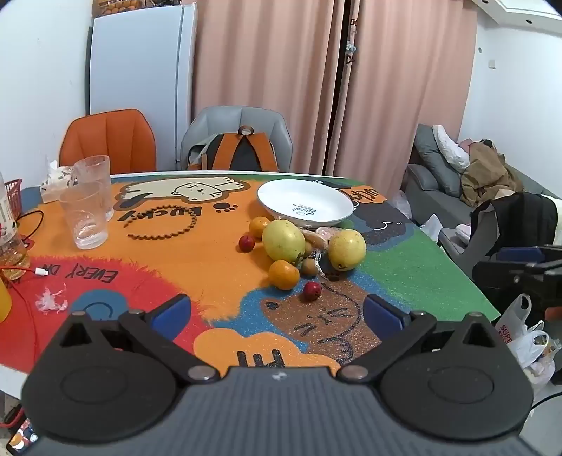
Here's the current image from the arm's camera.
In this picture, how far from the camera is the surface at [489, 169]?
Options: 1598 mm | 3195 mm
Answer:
1598 mm
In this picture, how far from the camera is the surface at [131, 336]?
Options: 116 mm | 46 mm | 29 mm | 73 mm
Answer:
73 mm
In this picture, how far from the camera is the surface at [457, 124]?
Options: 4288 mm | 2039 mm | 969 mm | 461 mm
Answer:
2039 mm
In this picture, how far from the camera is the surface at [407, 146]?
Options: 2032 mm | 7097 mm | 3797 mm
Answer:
2032 mm
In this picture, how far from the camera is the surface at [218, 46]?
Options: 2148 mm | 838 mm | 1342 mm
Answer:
1342 mm
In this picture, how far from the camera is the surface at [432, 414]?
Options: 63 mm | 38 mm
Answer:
38 mm
